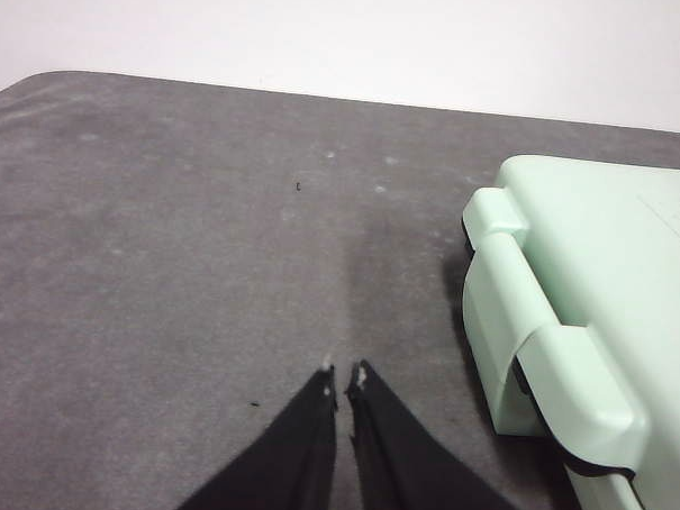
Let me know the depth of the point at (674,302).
Approximately 0.208m
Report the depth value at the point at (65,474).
Approximately 0.215m
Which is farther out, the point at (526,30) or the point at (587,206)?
The point at (526,30)
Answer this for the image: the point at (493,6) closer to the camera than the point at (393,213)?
No
